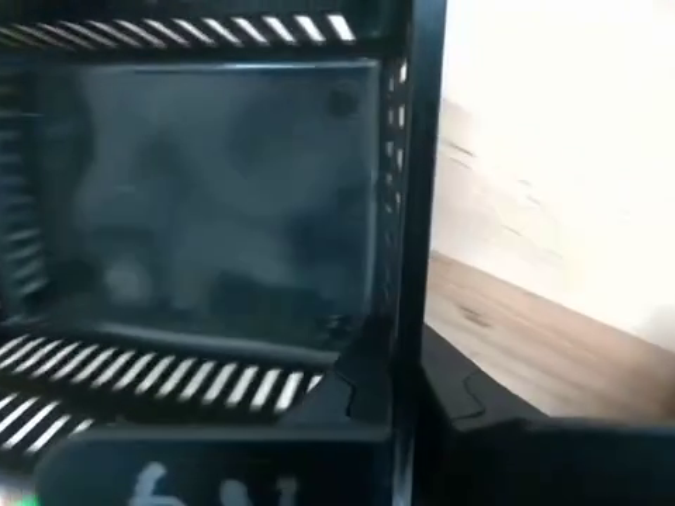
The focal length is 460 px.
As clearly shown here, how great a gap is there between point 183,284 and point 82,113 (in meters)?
0.070

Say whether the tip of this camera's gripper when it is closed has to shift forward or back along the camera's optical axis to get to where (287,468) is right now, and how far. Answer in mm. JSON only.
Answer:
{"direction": "back", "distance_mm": 73}

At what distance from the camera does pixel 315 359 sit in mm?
163

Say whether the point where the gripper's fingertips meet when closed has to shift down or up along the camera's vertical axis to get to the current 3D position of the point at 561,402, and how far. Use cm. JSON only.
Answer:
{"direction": "down", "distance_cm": 2.8}

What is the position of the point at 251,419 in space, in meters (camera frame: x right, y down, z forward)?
(-0.027, 0.053, 0.144)

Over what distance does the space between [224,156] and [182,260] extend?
42 millimetres

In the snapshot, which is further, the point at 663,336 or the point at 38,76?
the point at 38,76

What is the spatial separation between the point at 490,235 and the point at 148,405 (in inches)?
4.78

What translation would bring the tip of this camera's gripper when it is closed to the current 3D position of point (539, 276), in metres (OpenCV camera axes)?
(0.046, -0.012, 0.021)

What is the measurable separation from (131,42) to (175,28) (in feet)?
0.064

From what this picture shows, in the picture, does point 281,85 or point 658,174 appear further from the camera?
point 281,85

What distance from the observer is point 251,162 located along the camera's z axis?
15.4 centimetres

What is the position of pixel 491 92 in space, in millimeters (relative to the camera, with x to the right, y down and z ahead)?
(41, -43, 119)

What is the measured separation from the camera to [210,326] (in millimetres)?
171

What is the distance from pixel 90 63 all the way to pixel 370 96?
3.87 inches

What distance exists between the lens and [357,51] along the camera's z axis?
139 mm

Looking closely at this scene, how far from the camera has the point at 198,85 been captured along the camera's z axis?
0.151m

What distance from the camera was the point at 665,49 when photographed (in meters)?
0.110

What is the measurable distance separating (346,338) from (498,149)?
0.080 m

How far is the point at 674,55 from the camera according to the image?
110mm

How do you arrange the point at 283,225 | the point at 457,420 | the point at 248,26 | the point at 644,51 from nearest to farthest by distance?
the point at 457,420 → the point at 644,51 → the point at 248,26 → the point at 283,225

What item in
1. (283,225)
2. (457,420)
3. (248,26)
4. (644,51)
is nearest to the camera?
(457,420)

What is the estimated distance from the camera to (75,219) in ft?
0.561

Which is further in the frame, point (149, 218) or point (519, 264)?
point (149, 218)

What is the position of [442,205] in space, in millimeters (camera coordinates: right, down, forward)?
(30, -14, 130)

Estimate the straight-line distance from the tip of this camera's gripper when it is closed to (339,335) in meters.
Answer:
0.054

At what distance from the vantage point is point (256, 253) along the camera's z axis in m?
0.161
